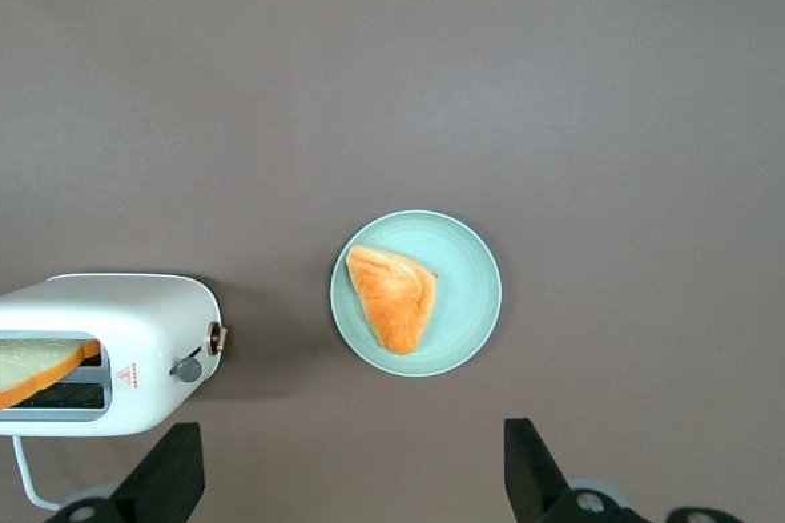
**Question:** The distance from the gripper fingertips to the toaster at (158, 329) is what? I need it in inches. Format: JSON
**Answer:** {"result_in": 15.4}

